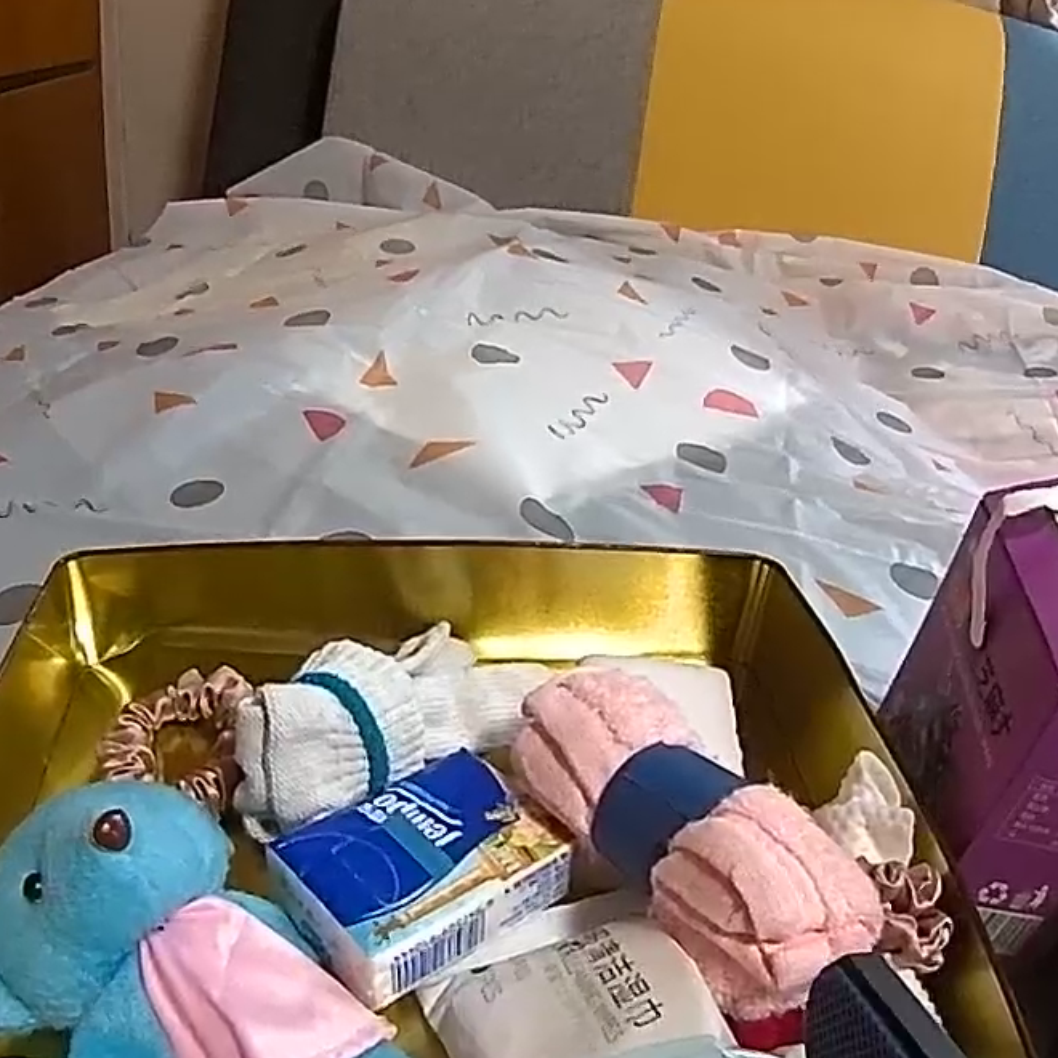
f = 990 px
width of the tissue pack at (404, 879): 7 cm
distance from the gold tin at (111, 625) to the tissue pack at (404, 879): 18 cm
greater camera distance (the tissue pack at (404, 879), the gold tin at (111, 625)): the gold tin
